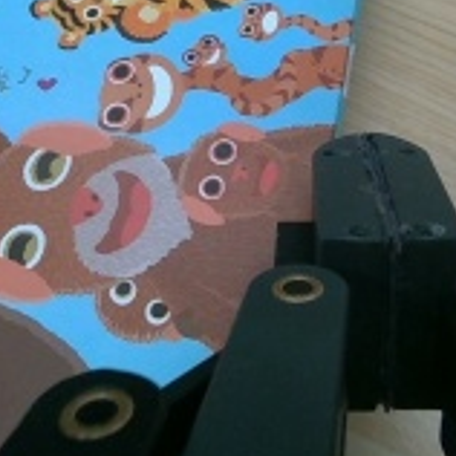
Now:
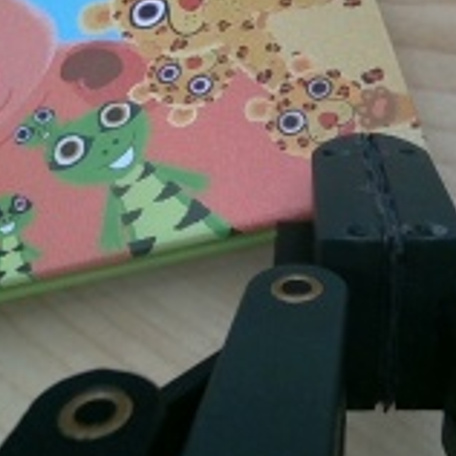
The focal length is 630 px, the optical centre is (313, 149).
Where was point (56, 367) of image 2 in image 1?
out of view
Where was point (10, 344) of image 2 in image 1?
out of view
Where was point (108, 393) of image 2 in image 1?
on the gripper
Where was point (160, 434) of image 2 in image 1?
on the gripper
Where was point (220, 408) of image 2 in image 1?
on the gripper
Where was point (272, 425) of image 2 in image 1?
on the gripper
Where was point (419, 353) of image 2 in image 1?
on the gripper
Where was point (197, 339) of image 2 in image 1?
out of view
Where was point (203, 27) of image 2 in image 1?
hidden
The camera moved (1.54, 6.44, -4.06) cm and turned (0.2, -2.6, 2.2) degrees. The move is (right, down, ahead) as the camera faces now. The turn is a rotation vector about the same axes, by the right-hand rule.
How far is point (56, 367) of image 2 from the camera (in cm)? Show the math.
Same point in image 1: out of view, so can't triangulate
Depth ≈ 11.9 cm
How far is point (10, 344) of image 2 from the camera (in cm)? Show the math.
Same point in image 1: out of view, so can't triangulate
Depth ≈ 12.2 cm
